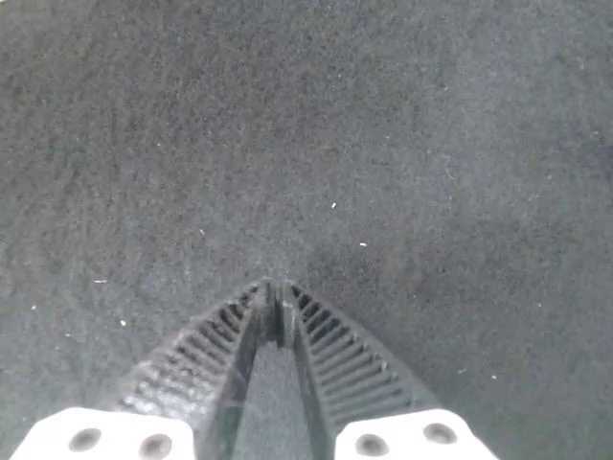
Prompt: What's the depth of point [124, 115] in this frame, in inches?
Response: 6.1 inches.

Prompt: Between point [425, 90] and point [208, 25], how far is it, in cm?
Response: 8.1 centimetres.

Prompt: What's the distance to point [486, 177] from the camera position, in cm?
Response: 15.3 centimetres.

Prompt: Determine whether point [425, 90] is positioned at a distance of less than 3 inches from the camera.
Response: No.

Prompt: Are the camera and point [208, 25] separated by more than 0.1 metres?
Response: Yes.

